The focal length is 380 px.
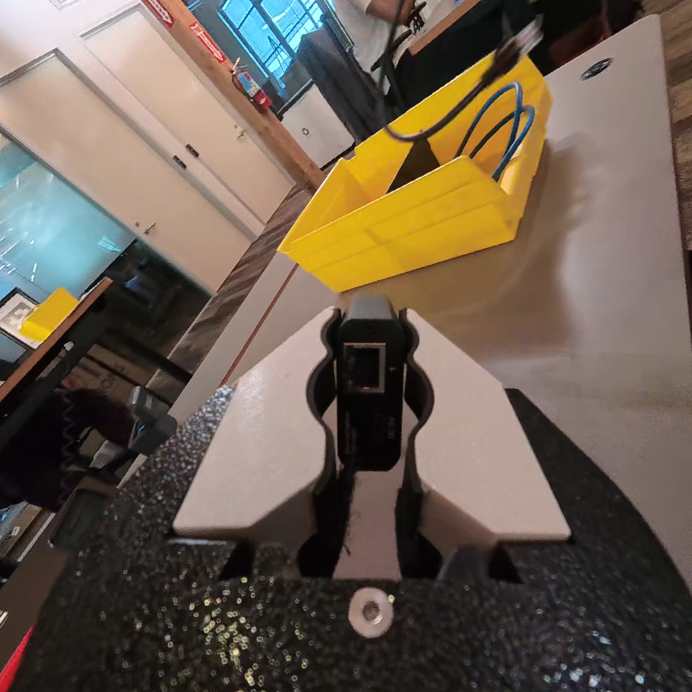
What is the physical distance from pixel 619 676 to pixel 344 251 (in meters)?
0.440

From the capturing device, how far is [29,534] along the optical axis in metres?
3.111

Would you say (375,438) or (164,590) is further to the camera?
(375,438)

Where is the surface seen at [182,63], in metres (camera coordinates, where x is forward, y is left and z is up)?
(4.523, 1.844, 3.247)

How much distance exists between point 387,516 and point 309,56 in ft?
7.869

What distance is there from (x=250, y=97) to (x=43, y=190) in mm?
2020

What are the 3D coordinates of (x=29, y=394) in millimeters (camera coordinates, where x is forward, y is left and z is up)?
(1482, 1167, -184)

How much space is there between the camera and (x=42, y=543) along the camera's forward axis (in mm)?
548

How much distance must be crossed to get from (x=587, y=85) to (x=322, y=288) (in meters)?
0.426

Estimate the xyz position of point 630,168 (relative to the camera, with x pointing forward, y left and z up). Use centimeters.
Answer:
(30.7, -24.5, 15.1)

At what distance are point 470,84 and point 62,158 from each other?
14.457ft

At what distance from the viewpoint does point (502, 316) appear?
0.996 ft

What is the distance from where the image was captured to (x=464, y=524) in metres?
0.064

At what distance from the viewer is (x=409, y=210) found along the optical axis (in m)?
0.362

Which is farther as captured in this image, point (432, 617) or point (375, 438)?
point (375, 438)

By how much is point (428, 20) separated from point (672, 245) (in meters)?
1.947

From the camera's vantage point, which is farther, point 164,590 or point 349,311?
point 349,311

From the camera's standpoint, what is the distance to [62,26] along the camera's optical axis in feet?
12.231

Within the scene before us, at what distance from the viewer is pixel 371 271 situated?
18.57 inches

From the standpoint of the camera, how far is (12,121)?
3427mm

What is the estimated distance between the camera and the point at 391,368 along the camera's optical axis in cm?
11.4
